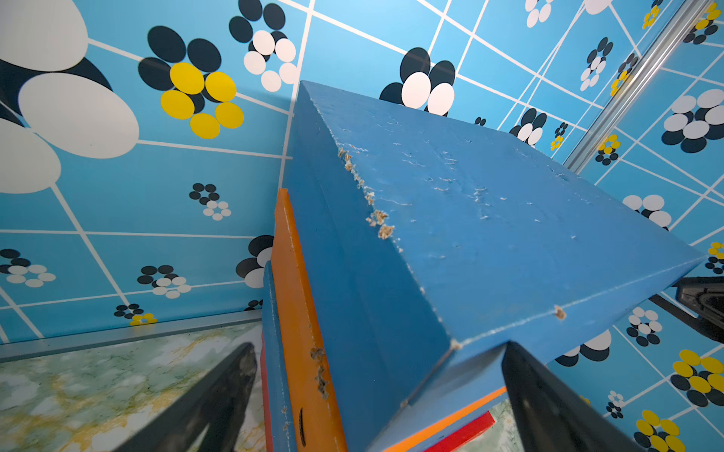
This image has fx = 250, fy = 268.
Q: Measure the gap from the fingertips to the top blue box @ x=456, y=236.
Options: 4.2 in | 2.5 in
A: 2.5 in
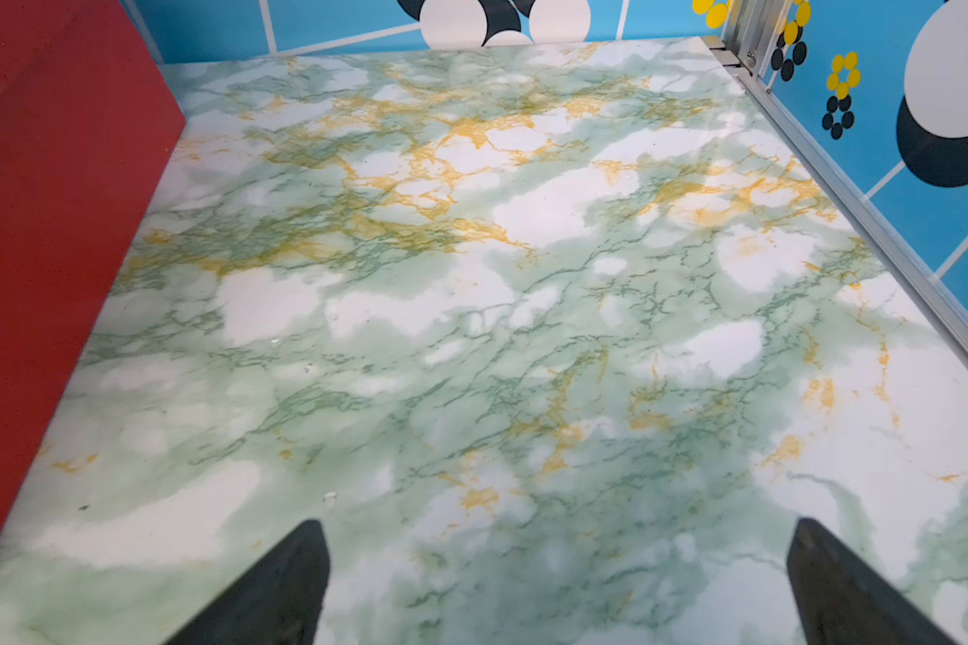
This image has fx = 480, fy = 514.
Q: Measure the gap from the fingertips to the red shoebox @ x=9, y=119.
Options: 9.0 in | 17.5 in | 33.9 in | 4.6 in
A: 9.0 in
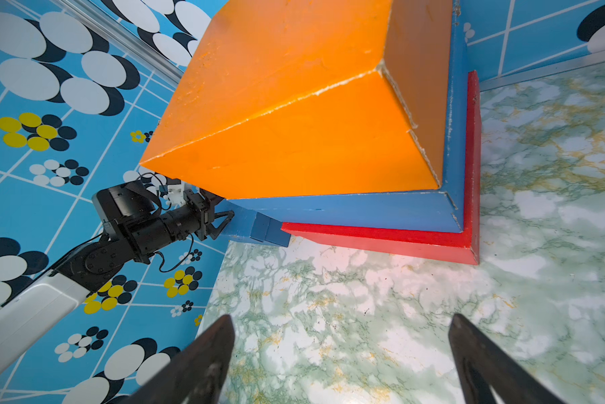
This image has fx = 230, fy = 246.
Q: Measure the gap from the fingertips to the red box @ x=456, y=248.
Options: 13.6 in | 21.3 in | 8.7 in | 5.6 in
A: 8.7 in
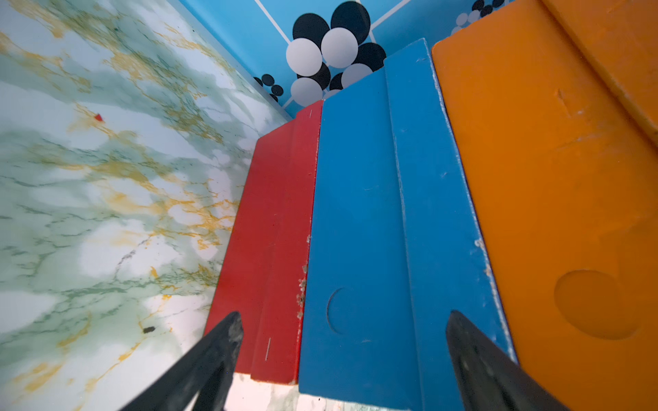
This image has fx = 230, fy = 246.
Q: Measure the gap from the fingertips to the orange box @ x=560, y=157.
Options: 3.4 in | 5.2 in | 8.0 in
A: 5.2 in
